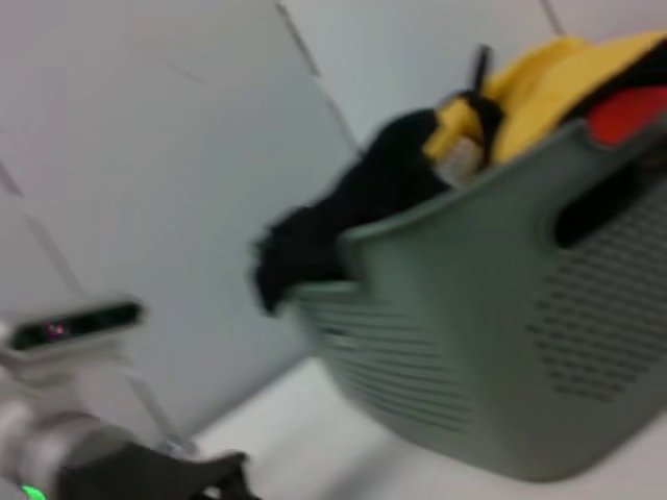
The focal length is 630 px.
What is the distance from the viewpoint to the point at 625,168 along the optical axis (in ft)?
1.27

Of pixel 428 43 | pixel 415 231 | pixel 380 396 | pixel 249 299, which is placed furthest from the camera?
pixel 249 299

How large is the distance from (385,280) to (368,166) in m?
0.21

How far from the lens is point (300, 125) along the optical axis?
857mm

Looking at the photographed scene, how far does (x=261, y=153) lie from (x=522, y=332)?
21.41 inches

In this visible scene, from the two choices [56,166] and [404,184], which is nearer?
[404,184]

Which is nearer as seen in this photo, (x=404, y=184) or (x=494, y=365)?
(x=494, y=365)

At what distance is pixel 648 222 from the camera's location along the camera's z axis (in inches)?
15.69

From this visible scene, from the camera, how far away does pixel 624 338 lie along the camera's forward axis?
0.40 metres

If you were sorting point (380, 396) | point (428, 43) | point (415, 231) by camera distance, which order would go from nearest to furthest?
point (415, 231), point (380, 396), point (428, 43)

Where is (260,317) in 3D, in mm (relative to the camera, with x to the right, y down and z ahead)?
(-108, 88, 843)

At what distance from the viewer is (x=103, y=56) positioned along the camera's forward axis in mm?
766

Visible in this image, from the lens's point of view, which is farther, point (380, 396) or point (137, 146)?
point (137, 146)

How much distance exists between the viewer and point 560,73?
0.40 metres

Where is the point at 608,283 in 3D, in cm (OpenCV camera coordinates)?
(16.4, 2.0, 39.1)

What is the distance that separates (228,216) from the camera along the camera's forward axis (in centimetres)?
82.4

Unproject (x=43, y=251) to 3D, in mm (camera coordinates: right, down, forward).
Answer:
(-345, 0, 739)

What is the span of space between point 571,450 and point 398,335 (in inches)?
5.07

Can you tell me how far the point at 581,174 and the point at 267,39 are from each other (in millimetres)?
583

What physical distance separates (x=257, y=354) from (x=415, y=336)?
18.31 inches

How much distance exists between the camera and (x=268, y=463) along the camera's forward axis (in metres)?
0.65

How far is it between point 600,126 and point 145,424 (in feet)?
2.11

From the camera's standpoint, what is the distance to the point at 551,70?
417mm
